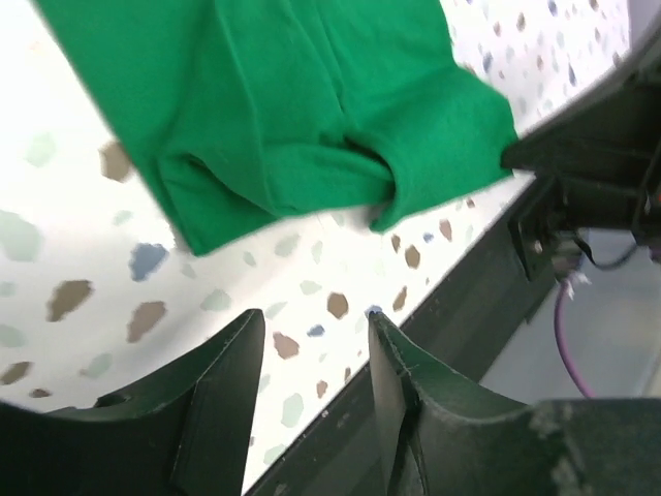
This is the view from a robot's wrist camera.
[INFO] range to the point at (566, 40): 15.2in
[INFO] the point at (259, 212) camera distance: 7.5in
[INFO] true distance the point at (566, 40) to the point at (23, 297): 18.5in
[INFO] the point at (23, 297) z-depth: 5.8in
